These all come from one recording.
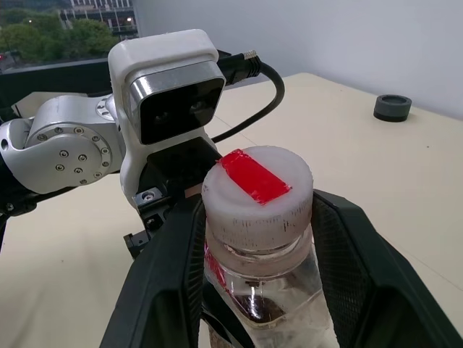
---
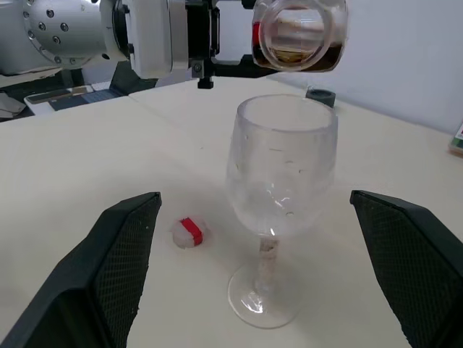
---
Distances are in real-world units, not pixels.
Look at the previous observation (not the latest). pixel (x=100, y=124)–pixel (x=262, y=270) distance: 160 millimetres.
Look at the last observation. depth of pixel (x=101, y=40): 224 millimetres.
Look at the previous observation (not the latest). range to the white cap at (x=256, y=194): 88 millimetres.
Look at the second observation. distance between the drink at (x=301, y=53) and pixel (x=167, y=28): 84 millimetres.
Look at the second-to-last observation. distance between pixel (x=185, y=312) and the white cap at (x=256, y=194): 40 millimetres.
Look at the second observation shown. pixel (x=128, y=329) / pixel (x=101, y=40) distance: 223 millimetres.
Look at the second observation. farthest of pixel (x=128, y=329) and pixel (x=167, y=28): Pixel (x=167, y=28).
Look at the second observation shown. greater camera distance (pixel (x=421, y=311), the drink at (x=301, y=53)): The drink at (x=301, y=53).
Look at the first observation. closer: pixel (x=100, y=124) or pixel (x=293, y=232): Pixel (x=293, y=232).
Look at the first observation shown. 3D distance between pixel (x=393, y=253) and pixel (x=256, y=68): 127 millimetres.
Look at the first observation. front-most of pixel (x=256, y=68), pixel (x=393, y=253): Pixel (x=393, y=253).
